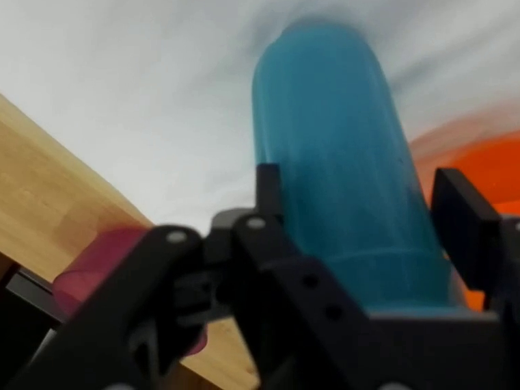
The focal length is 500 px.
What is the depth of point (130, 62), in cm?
25.9
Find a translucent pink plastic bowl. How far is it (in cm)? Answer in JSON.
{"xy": [77, 281], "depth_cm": 35.5}
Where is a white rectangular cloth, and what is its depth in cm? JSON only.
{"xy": [111, 2], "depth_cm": 23.6}
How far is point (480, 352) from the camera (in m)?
0.086
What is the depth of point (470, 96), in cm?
22.3
